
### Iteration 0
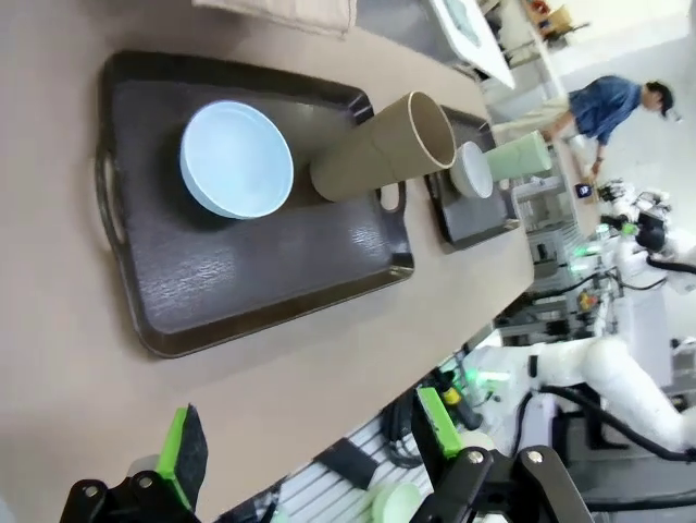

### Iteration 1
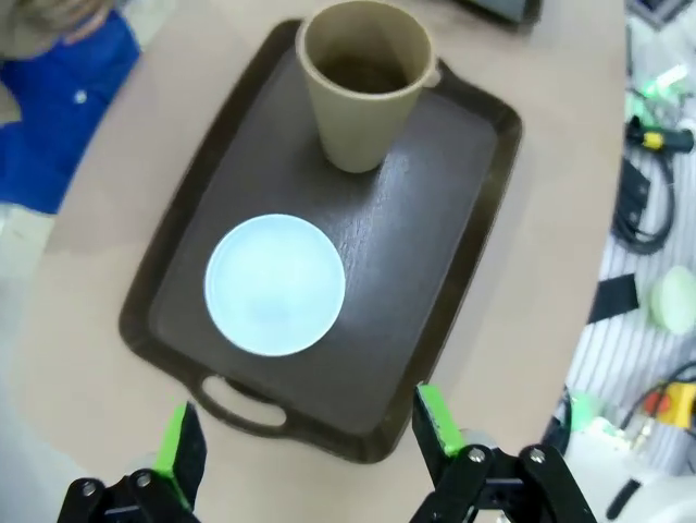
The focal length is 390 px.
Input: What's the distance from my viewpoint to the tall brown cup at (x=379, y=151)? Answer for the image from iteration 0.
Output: 38.4 centimeters
